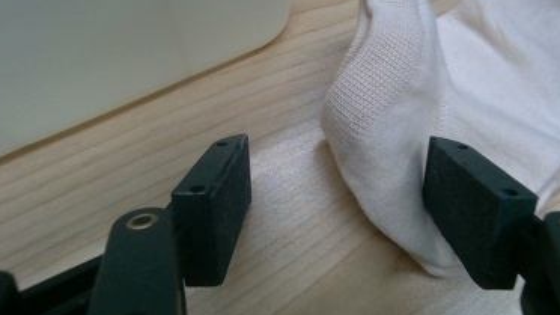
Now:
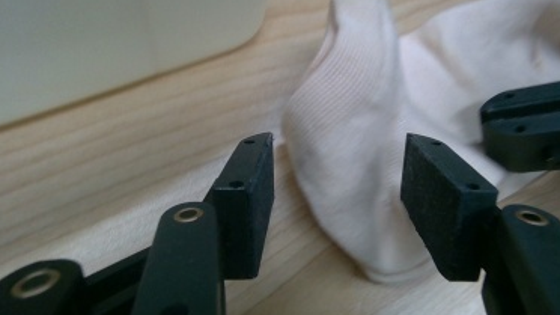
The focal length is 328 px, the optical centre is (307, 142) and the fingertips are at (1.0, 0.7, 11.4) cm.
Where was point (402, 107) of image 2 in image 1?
[445, 90]
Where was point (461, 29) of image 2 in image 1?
out of view
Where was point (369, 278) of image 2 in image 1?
[425, 270]
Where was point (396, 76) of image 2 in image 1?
[437, 58]
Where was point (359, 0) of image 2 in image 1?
out of view
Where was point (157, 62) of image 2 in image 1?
[187, 66]
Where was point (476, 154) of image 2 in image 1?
[533, 134]
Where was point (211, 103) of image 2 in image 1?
[242, 101]
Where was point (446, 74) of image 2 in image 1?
[491, 50]
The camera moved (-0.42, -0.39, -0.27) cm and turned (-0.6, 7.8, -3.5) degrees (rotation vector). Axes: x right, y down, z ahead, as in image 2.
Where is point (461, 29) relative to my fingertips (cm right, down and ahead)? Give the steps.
Same point in image 1: out of view, so can't triangulate
Depth by eye ≈ 14.7 cm
Right of the camera = (x - centre x) × depth / focal length = (461 - 307) × 14.7 / 328 = 6.9 cm
Down from the camera = (y - centre y) × depth / focal length = (29 - 142) × 14.7 / 328 = -5.1 cm
Offset = (right, down, depth) - fingertips = (6.9, -5.1, 14.7) - (1.0, 0.7, 11.4) = (5.9, -5.8, 3.3) cm
Would closing now pinch that exact spot? no
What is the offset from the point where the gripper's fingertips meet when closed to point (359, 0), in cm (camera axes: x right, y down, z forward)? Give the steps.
Same point in image 1: out of view, so can't triangulate
Depth by eye ≈ 10.4 cm
Right of the camera = (x - centre x) × depth / focal length = (359 - 307) × 10.4 / 328 = 1.6 cm
Down from the camera = (y - centre y) × depth / focal length = (0 - 142) × 10.4 / 328 = -4.5 cm
Offset = (right, down, depth) - fingertips = (1.6, -4.5, 10.4) - (1.0, 0.7, 11.4) = (0.6, -5.2, -1.0) cm
Would closing now pinch that exact spot? no
